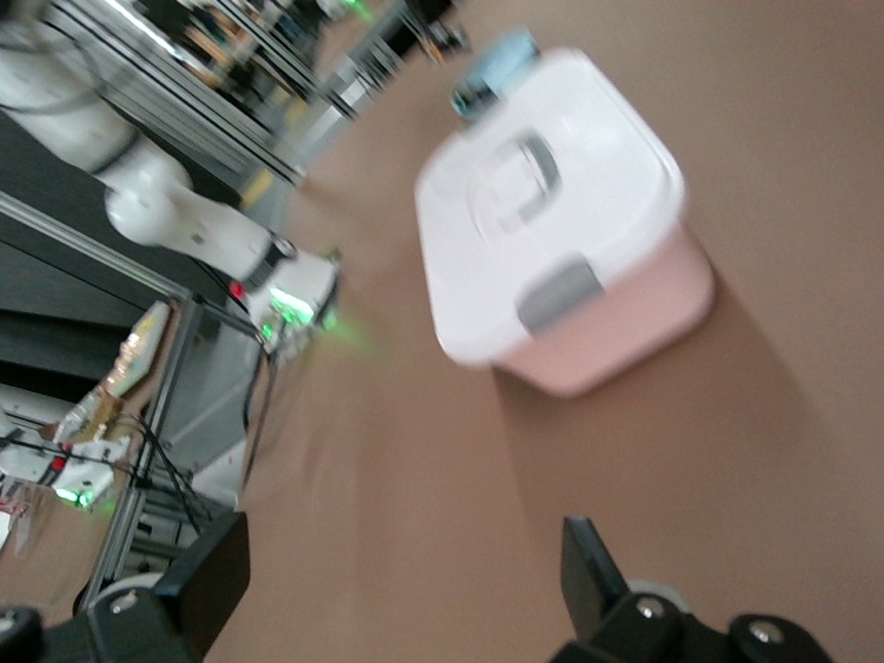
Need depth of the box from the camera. 0.418 metres
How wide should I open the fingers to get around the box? 0.237 metres
